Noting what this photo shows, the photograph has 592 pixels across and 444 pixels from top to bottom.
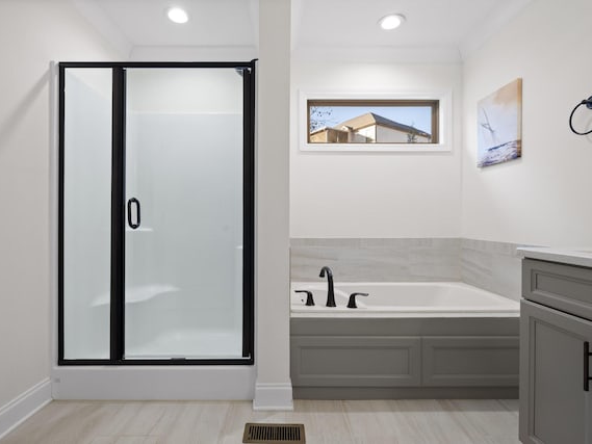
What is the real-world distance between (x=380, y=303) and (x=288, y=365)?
1255mm

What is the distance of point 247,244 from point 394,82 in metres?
2.00

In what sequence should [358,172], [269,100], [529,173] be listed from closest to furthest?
1. [269,100]
2. [529,173]
3. [358,172]

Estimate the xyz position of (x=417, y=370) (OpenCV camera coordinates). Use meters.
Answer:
(0.69, 0.84, 2.34)

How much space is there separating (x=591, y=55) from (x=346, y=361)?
6.61 ft

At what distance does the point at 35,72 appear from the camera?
2144 millimetres

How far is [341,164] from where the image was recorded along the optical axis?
338cm

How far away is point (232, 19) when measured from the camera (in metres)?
3.01

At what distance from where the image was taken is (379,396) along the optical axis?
7.67 ft

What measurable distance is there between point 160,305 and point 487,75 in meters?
2.77

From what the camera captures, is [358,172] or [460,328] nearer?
[460,328]

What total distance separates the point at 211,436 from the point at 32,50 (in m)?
2.16

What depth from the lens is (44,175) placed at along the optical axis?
2.21 m

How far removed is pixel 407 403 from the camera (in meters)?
2.29

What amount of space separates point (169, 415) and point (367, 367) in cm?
110

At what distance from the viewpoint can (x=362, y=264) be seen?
338cm

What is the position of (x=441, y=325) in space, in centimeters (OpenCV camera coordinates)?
(82, 59, 235)

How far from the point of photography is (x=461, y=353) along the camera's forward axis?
2.35 meters

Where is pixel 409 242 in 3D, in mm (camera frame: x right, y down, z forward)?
(930, 171, 3398)

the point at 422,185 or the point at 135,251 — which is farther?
the point at 422,185

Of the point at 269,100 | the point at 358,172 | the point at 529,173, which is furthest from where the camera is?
the point at 358,172

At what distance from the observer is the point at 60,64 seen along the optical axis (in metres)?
2.28
